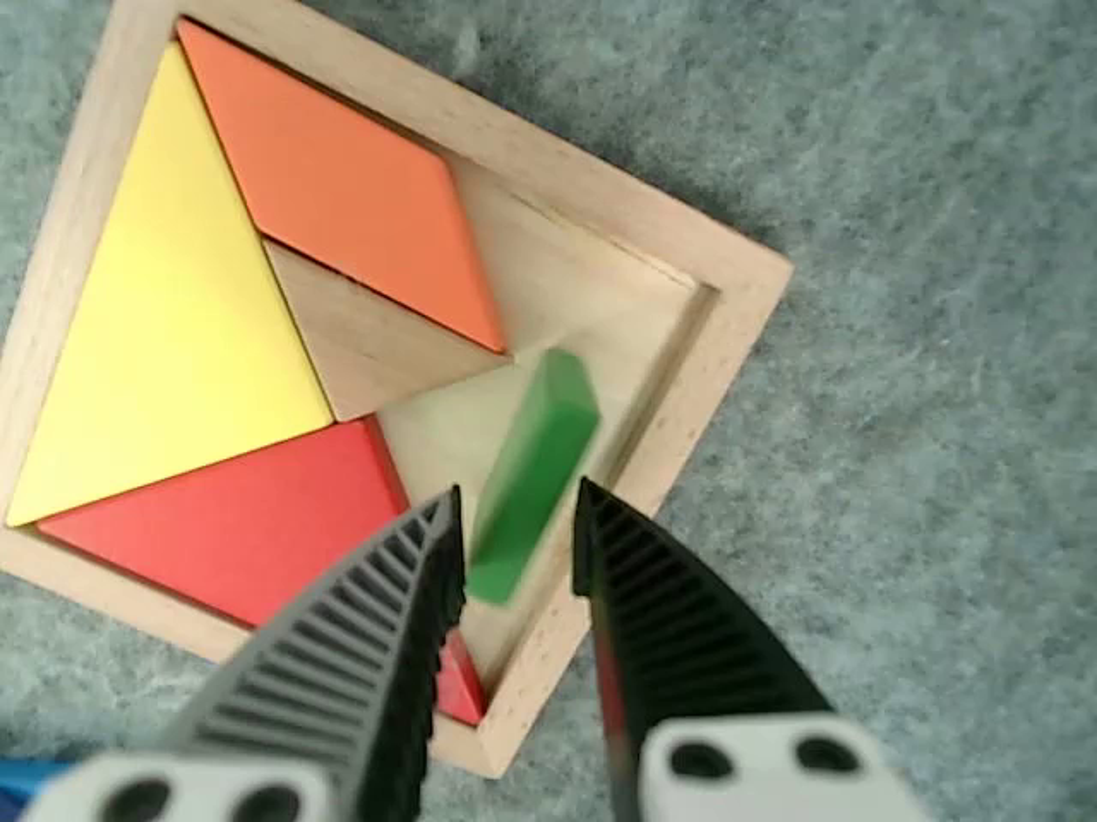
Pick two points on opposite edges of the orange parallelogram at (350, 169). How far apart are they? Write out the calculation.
Physical span ≈ 2.7 cm
Opposite edges: (305, 256), (377, 120)
Apparent span = √((377 − 305)² + (256 − 120)²) = 154 px
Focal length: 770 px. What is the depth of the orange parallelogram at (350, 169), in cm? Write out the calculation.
Depth = focal length × physical span ÷ apparent span = 770 × 2.7 ÷ 154 = 13.5 cm
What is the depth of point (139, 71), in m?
0.135
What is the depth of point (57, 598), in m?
0.170
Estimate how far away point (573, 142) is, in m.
0.146
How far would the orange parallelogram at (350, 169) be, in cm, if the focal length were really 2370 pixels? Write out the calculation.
Depth = focal length × physical span ÷ apparent span = 2370 × 2.7 ÷ 154 = 41.6 cm
